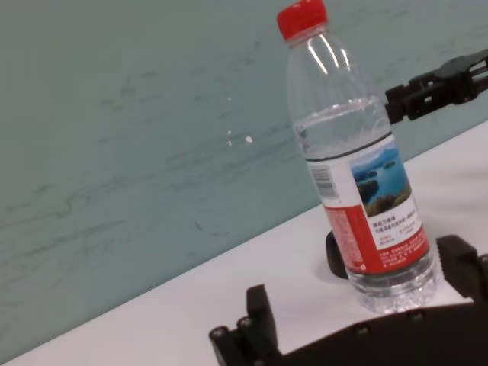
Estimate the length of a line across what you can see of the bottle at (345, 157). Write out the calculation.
Physical size ~ 5.9 cm
Edge pixels: (309, 170), (394, 142)
Apparent size = sqrt((394 - 309)**2 + (170 - 142)**2) = 89 px
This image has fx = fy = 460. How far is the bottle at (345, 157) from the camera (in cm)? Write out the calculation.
Depth = focal length * physical size / apparent size = 460 * 5.9 / 89 = 30.5 cm
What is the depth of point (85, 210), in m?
0.536
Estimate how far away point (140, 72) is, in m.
0.544
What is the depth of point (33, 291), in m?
0.524
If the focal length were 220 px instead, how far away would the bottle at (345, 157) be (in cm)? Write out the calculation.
Depth = focal length * physical size / apparent size = 220 * 5.9 / 89 = 14.6 cm
